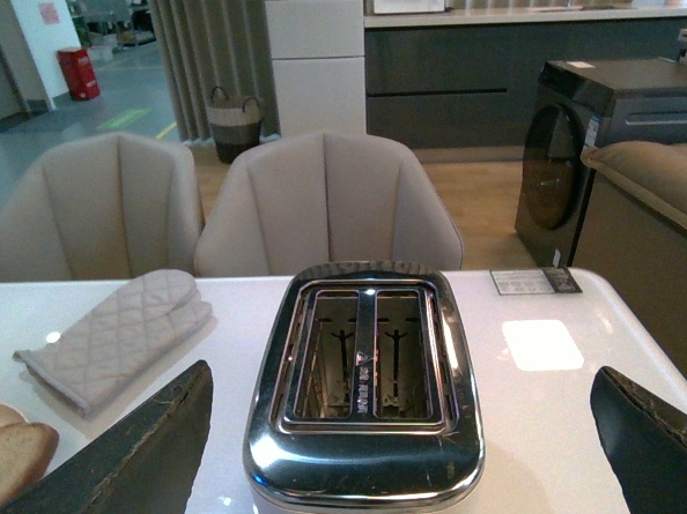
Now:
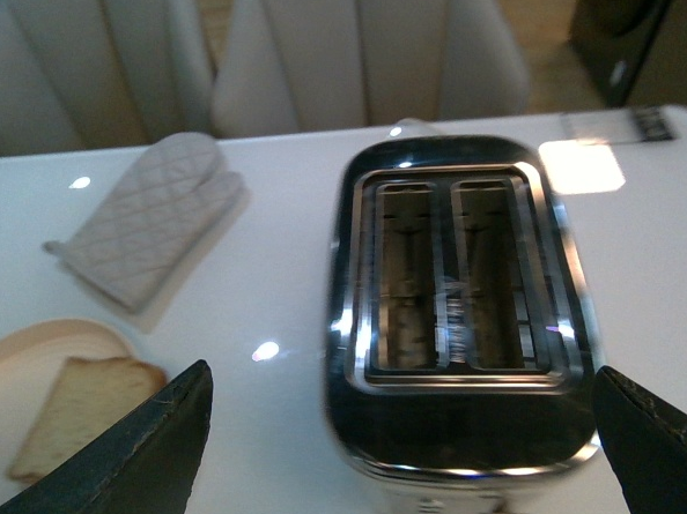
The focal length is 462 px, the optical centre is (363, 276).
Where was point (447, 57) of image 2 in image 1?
[397, 226]
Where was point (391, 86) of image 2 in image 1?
[351, 247]
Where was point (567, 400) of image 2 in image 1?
[448, 440]
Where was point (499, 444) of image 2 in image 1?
[388, 473]
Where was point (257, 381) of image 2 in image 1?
[194, 485]
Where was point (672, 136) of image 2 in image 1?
[578, 290]
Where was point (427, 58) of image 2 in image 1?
[381, 226]
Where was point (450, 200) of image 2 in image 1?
[371, 302]
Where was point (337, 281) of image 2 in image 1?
[272, 355]
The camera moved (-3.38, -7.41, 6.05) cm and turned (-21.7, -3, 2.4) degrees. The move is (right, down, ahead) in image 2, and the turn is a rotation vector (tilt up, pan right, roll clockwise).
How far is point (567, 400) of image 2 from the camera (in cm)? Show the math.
Same point in image 1: (448, 440)
Lens distortion: small
Without the rotation = (448, 440) rotated by (21.7, 3, -2.4) degrees = (471, 255)
Parallax in y = 255 - 400 = -145 px
Pixels from centre = 255 - 276 = -21 px
Depth = (focal length * move down - pixels from centre * move ahead) / parallax = (462 * (-7.41) - (-21) * 6.05) / (-145) = (-3423.42 - (-127.05)) / (-145) = -3296.37 / (-145) = 22.7 cm
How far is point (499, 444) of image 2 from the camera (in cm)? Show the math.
Same point in image 1: (388, 473)
Lens distortion: small
Without the rotation = (388, 473) rotated by (21.7, 3, -2.4) degrees = (414, 286)
Parallax in y = 286 - 444 = -158 px
Pixels from centre = 286 - 276 = 10 px
Depth = (focal length * move down - pixels from centre * move ahead) / parallax = (462 * (-7.41) - 10 * 6.05) / (-158) = (-3423.42 - 60.5) / (-158) = -3483.92 / (-158) = 22.1 cm
